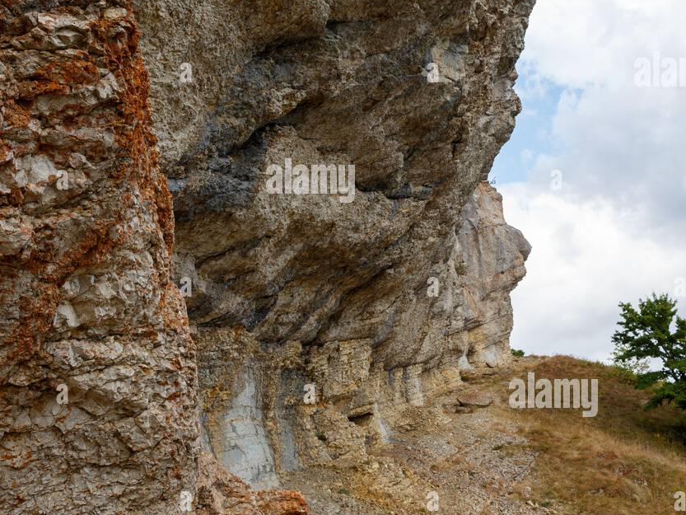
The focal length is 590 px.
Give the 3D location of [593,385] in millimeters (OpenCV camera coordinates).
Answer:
(15014, 7610, 37128)

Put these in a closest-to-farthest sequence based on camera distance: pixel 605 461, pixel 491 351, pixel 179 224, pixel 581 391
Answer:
pixel 179 224 < pixel 605 461 < pixel 581 391 < pixel 491 351

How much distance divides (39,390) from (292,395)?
14.5 m

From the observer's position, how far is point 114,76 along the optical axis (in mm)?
6738

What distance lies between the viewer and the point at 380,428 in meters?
26.0

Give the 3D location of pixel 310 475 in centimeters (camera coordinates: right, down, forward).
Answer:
(-109, 712, 1996)

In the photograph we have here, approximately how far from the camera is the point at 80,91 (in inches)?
254

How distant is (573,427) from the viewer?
29.3 m

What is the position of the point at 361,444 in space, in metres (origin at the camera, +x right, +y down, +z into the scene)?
(0.63, 6.81, 22.25)

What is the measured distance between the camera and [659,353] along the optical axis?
33.1 m

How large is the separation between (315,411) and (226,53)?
543 inches

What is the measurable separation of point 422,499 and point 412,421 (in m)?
8.94

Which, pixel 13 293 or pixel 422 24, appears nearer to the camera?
pixel 13 293

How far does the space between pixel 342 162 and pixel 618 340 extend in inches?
972

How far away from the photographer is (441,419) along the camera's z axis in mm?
29025

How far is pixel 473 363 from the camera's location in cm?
4252

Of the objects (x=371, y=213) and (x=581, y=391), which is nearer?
(x=371, y=213)

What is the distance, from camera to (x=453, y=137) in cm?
1959

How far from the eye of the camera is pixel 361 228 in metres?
18.3

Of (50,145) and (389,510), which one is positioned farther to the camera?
(389,510)

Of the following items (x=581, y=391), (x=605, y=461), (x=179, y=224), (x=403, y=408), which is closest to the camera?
(x=179, y=224)

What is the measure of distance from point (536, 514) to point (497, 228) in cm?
3212

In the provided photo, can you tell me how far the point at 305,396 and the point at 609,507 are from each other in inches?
412
